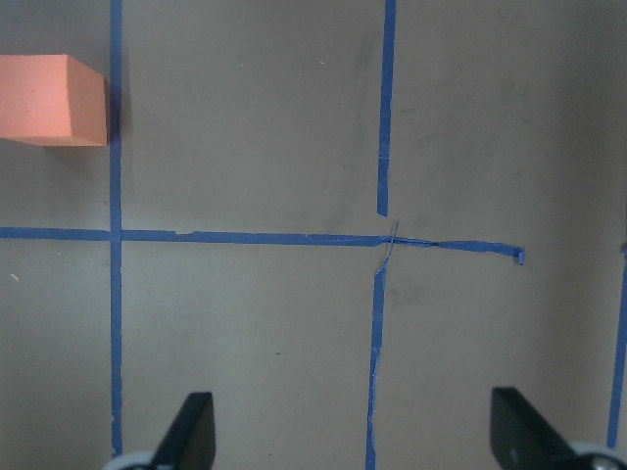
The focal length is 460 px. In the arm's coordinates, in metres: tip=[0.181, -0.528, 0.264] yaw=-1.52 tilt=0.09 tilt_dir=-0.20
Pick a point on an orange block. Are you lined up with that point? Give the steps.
Orange block: at (51, 93)
Spot straight below the gripper: (323, 290)
Offset right in the picture ~ -0.208 m
Offset up in the picture ~ 0.169 m
Picture right, in the arm's axes = (cos(yaw), sin(yaw)) = (cos(-1.52), sin(-1.52)) = (0.051, -0.999)
Picture up, in the arm's axes = (-sin(yaw), cos(yaw)) = (0.999, 0.051)
Move = offset right * picture right + offset up * picture up = -0.208 * (0.051, -0.999) + 0.169 * (0.999, 0.051) = (0.158, 0.216) m
Target = tip + move = (0.181, -0.528) + (0.158, 0.216) = (0.339, -0.312) m
Distance to move = sqrt(0.158**2 + 0.216**2) = 0.268 m
Lined up (within 0.02 m)? 0.268 >= 0.02, so no
